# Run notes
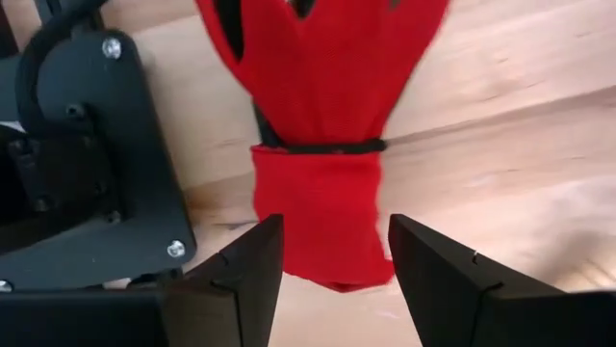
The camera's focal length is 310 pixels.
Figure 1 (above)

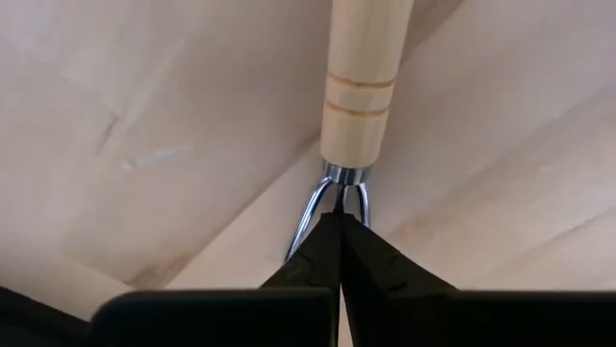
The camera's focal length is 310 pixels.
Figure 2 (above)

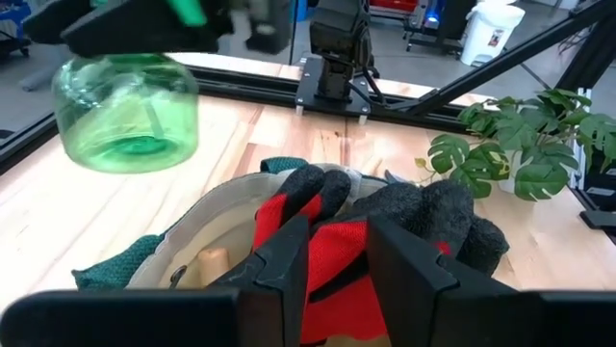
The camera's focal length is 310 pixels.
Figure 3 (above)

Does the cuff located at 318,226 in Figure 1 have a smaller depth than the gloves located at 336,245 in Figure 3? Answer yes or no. No.
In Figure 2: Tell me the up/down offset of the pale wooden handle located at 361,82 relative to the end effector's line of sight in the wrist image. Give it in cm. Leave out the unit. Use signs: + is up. 5.1
